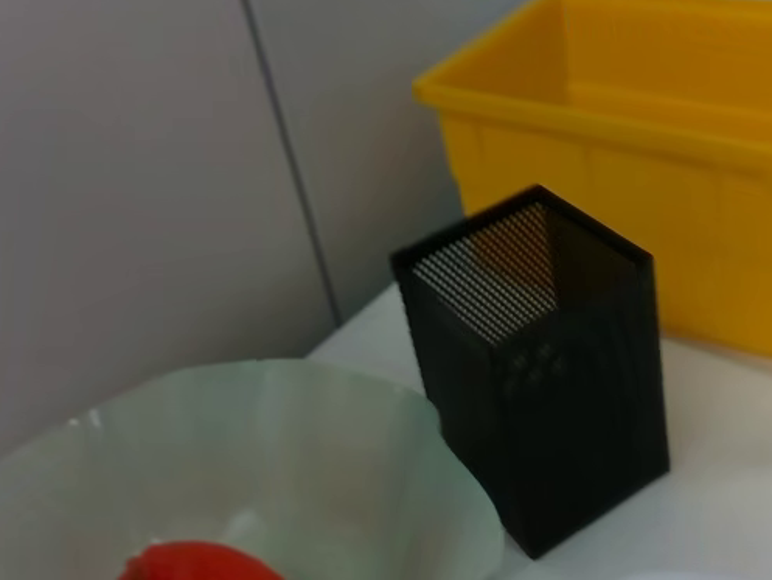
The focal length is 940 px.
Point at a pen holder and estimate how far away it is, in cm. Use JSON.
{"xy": [528, 300], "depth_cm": 40.5}
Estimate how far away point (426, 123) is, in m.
0.608
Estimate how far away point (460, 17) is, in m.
0.628
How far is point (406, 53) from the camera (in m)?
0.579
